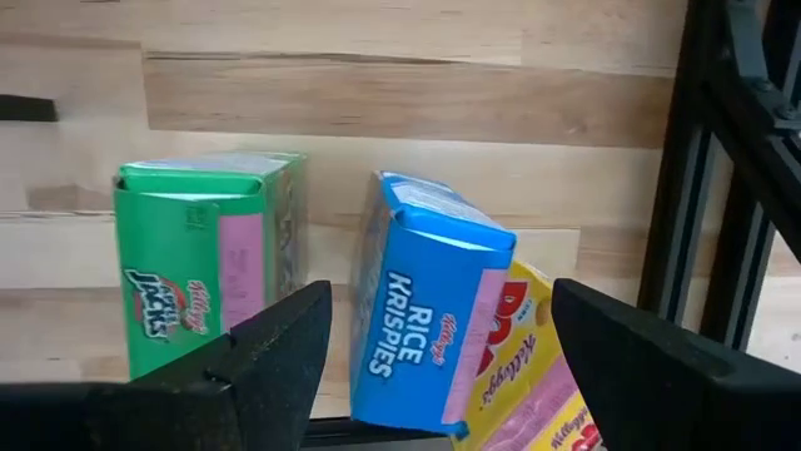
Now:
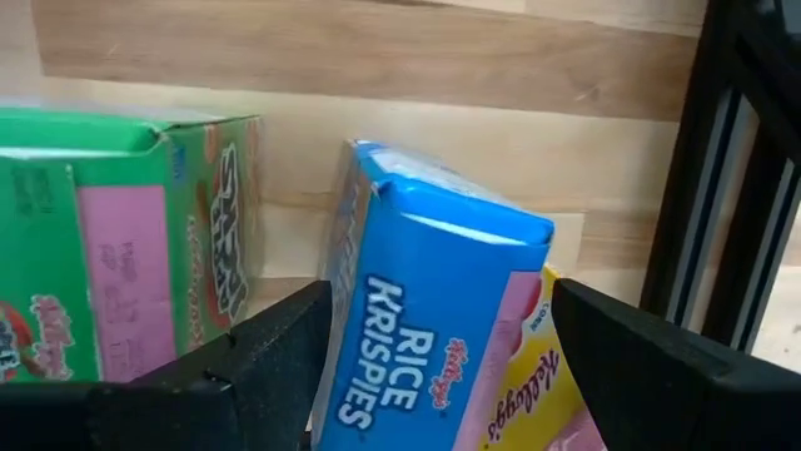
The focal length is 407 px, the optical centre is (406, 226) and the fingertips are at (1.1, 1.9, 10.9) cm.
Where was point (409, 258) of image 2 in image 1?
[415, 259]
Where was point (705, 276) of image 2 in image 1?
[694, 284]
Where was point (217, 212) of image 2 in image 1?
[283, 230]
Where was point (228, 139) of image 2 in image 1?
[289, 177]
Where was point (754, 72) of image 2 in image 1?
[720, 114]
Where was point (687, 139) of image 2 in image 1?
[668, 165]
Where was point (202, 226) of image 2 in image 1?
[276, 239]
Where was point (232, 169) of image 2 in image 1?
[291, 199]
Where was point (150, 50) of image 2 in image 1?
[225, 108]
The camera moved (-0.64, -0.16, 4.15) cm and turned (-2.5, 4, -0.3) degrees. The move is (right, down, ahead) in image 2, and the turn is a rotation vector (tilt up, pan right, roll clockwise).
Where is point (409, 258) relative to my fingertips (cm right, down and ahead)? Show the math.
Match in image 1: (415, 259)
Lens distortion: small
Without the rotation = (415, 259) rotated by (2.5, -4, 0.3) degrees = (386, 241)
Shift in x = 386 - 409 = -23 px
Pixels from centre = 386 - 406 = -20 px
Depth = (focal length * move right - pixels from centre * move ahead) / shift = (407 * (-0.64) - (-20) * 4.15) / (-23) = (-260.48 - (-83)) / (-23) = -177.48 / (-23) = 7.7 cm
Right of the camera = (x - centre x) * depth / focal length = (409 - 406) * 7.7 / 407 = 0.1 cm
Down from the camera = (y - centre y) * depth / focal length = (258 - 226) * 7.7 / 407 = 0.6 cm
From the fingertips = (right, down, depth) - fingertips = (0.1, 0.6, 7.7) - (1.1, 1.9, 10.9) = (-1.0, -1.3, -3.2) cm
Between the fingers? no
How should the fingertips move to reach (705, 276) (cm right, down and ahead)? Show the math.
Match in image 1: (694, 284)
Lens distortion: small
Without the rotation = (694, 284) rotated by (2.5, -4, 0.3) degrees = (652, 265)
Shift in x = 652 - 705 = -53 px
Pixels from centre = 652 - 406 = 246 px
Depth = (focal length * move right - pixels from centre * move ahead) / shift = (407 * (-0.64) - 246 * 4.15) / (-53) = (-260.48 - 1020.9) / (-53) = -1281.38 / (-53) = 24.2 cm
Right of the camera: about 18.0 cm
Down from the camera: about 3.0 cm
From the fingertips = (right, down, depth) - fingertips = (18.0, 3.0, 24.2) - (1.1, 1.9, 10.9) = (16.9, 1.1, 13.3) cm
Between the fingers? no
